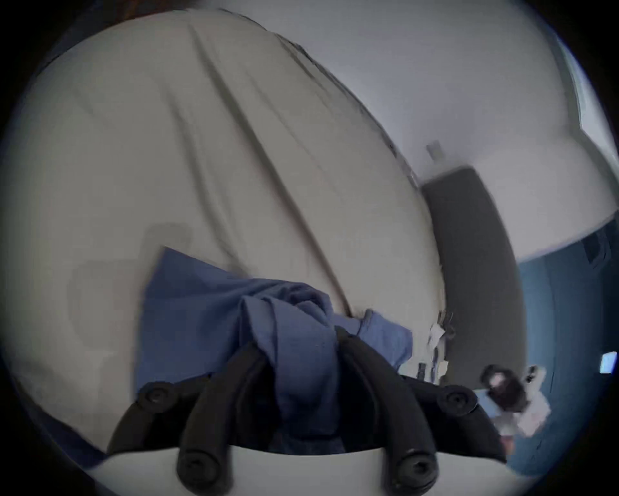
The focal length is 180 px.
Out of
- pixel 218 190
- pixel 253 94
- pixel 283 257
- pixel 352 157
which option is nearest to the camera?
pixel 218 190

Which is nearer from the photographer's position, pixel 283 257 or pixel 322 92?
pixel 283 257

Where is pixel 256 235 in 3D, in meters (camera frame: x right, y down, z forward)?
(-0.067, -0.017, 0.223)

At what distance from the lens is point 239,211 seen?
8.44 inches

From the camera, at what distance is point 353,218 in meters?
0.392

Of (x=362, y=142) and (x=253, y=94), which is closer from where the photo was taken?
(x=253, y=94)

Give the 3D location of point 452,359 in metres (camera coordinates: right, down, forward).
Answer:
(0.719, 0.555, 0.623)

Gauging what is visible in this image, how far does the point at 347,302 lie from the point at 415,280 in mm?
413

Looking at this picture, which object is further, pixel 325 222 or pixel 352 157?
pixel 352 157

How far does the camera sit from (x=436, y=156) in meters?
1.095

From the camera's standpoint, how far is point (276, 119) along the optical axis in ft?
1.008

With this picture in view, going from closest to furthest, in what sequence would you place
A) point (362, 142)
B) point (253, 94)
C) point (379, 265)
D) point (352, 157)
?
point (253, 94), point (379, 265), point (352, 157), point (362, 142)

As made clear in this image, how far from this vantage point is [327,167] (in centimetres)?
37.9

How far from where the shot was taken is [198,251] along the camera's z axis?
168 millimetres

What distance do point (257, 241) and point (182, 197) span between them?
0.105m

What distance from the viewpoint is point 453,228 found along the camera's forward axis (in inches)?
36.44

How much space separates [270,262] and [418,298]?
575mm

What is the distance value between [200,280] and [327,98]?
0.722 meters

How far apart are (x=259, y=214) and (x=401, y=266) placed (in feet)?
1.495

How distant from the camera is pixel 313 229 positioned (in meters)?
0.296

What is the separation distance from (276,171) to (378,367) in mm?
283

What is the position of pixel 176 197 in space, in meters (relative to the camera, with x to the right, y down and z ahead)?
(-0.146, -0.056, 0.162)

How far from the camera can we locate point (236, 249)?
200mm
